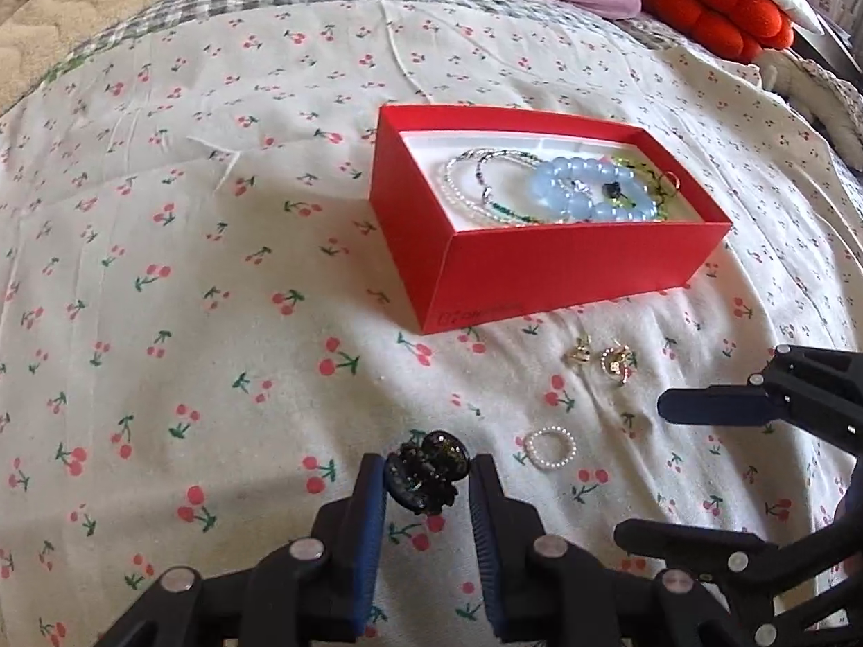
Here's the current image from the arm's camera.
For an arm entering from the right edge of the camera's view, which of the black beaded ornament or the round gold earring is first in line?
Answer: the round gold earring
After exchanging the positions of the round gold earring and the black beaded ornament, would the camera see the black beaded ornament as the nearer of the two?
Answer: no
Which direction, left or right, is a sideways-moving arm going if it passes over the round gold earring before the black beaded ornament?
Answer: left
